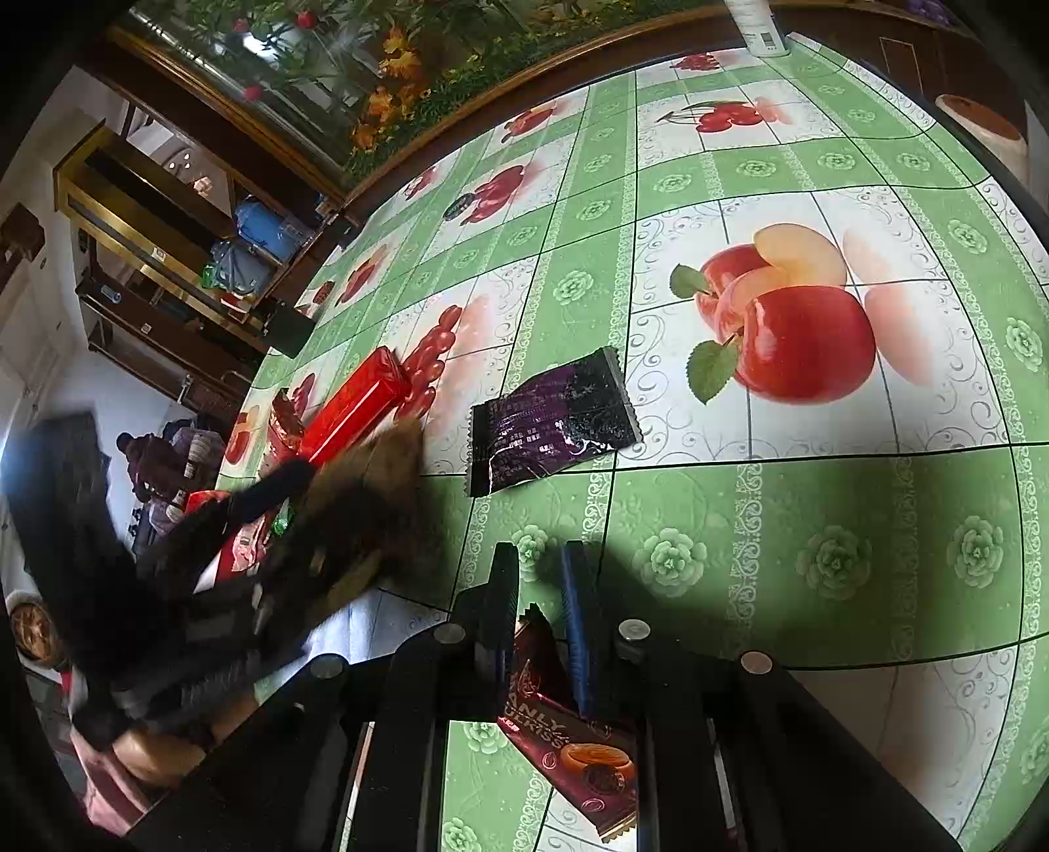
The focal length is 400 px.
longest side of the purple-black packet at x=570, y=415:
2.5 inches.
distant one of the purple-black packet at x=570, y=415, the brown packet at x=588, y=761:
The purple-black packet.
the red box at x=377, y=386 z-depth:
8.6 inches.
